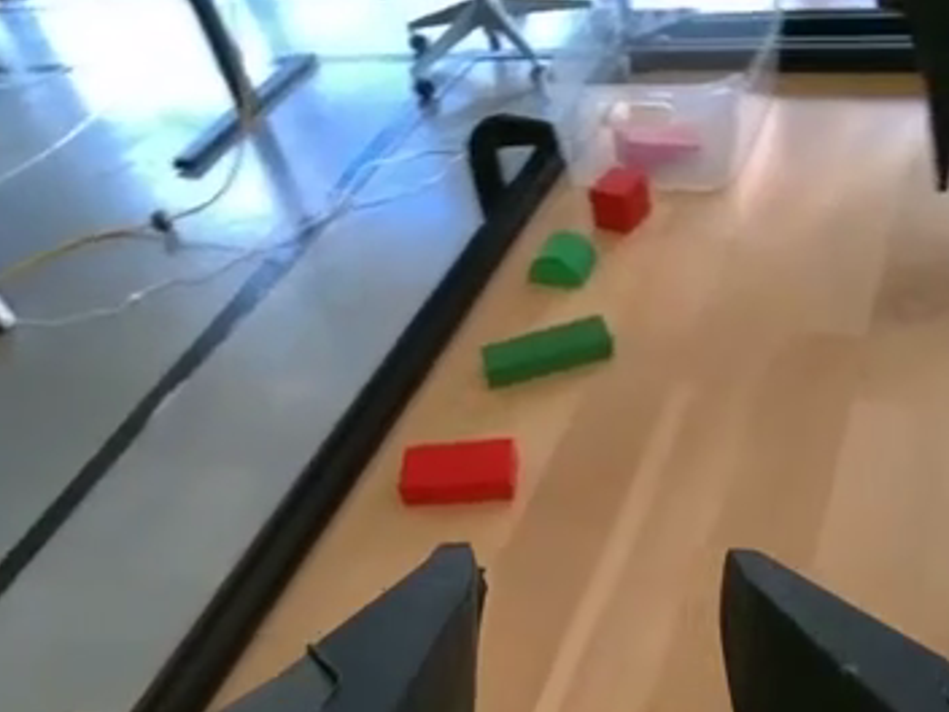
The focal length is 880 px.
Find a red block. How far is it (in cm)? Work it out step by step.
Position in the image: (451, 470)
Opposite edges: (401, 476), (517, 468)
Size in pixels = √((517 − 401)² + (476 − 468)²) = 116 px
Actual size ≈ 6.2 cm
Distance = focal length × actual size / size in pixels = 880 × 6.2 / 116 = 47.0 cm
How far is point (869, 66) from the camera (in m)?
0.684
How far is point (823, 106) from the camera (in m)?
0.664
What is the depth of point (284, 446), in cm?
178.3
